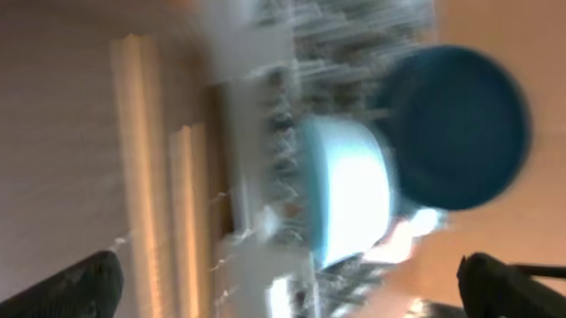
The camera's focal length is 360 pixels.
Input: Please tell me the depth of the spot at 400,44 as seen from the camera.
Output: about 0.523 metres
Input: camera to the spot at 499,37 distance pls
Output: about 0.715 metres
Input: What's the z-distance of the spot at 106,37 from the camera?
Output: about 0.259 metres
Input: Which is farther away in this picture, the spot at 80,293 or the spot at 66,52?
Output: the spot at 66,52
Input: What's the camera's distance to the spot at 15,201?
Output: about 0.217 metres
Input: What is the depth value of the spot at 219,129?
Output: about 0.339 metres
